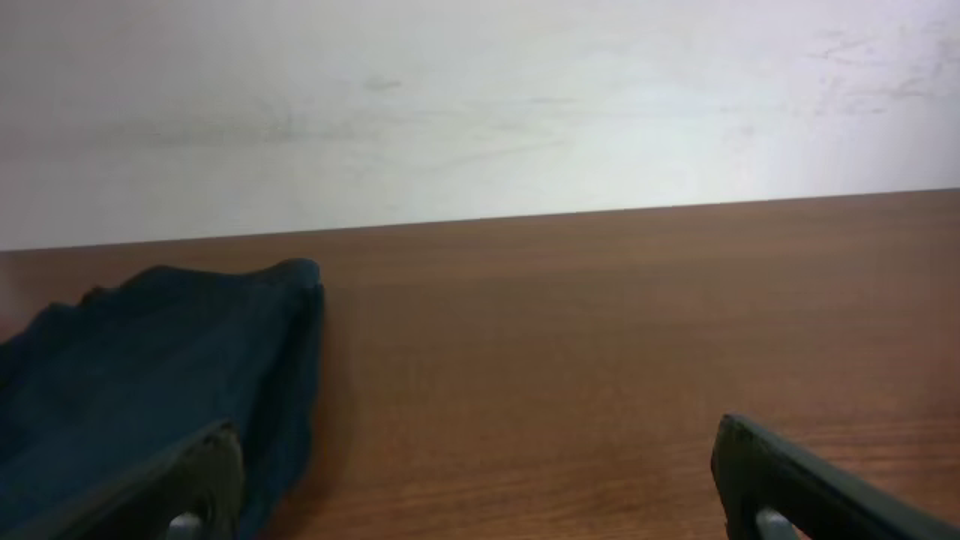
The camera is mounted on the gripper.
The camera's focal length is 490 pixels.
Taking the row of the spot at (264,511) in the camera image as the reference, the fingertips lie above it.
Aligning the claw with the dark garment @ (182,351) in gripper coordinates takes 20.7 centimetres left and 12.5 centimetres down.
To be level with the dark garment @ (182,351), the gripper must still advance 20.4 centimetres.
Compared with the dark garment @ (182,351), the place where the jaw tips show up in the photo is lower.
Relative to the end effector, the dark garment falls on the left.
